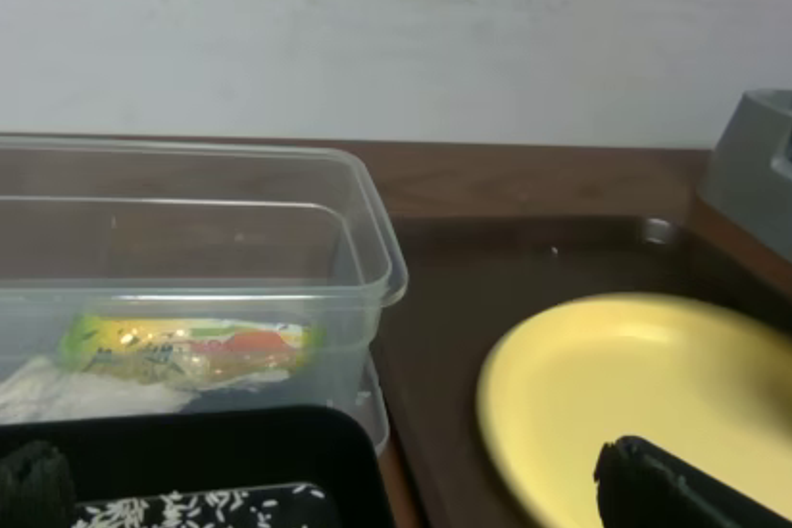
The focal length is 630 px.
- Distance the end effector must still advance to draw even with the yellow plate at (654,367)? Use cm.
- 22.5 cm
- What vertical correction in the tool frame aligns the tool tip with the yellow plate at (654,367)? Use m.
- down 0.147 m
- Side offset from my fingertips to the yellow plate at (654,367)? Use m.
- right 0.188 m
